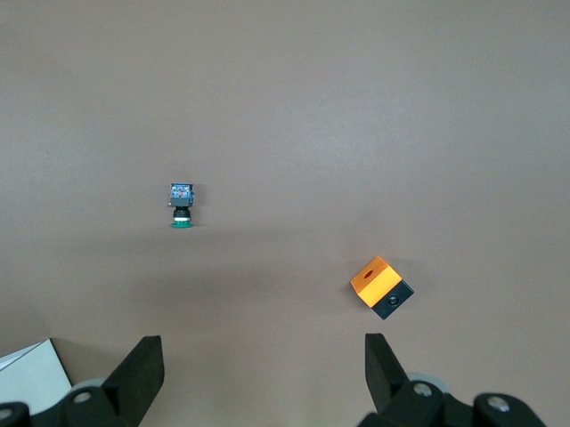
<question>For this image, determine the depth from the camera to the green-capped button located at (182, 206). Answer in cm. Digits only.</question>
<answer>61.0</answer>
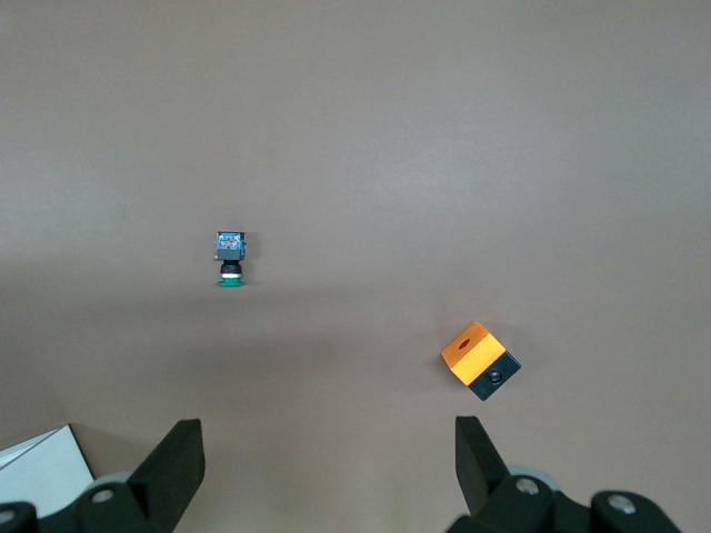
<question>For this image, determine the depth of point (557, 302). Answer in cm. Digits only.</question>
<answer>63.1</answer>
